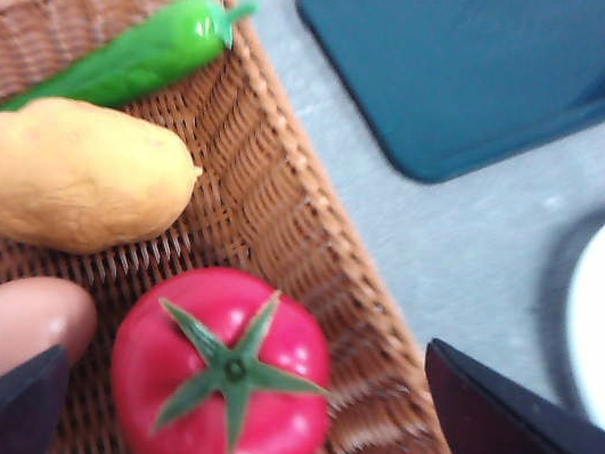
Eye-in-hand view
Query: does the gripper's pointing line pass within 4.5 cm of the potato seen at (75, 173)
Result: Nope
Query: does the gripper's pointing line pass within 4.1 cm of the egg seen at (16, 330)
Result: Nope
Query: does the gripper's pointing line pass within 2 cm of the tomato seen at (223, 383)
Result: Nope
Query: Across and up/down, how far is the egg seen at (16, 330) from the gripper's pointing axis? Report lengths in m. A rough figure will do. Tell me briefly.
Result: Move the gripper 0.09 m left and 0.03 m down.
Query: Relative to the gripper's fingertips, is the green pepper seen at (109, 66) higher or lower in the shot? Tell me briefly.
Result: In the shot, the green pepper seen at (109, 66) appears higher than the gripper's fingertips.
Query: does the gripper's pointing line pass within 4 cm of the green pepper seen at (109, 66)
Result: Nope
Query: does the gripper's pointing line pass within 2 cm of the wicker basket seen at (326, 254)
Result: Nope
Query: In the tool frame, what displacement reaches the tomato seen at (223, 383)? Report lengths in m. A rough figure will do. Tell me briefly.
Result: It's 0.01 m left, 0.03 m down and 0.03 m forward.
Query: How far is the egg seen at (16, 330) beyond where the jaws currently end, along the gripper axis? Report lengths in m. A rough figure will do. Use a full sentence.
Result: The forward distance from the fingertips along the approach axis to the egg seen at (16, 330) is 0.07 m.
